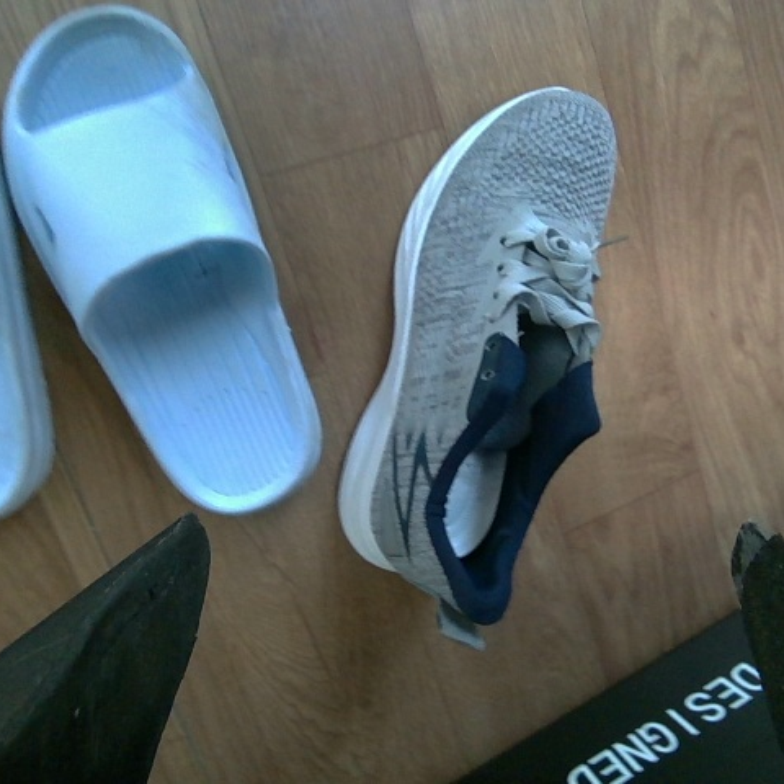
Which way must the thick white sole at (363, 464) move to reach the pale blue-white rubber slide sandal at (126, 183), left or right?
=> Left
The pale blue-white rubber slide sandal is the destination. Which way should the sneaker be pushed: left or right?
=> Left
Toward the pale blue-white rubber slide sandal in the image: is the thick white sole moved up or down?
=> Up
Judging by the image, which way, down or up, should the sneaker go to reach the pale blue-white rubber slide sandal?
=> Up
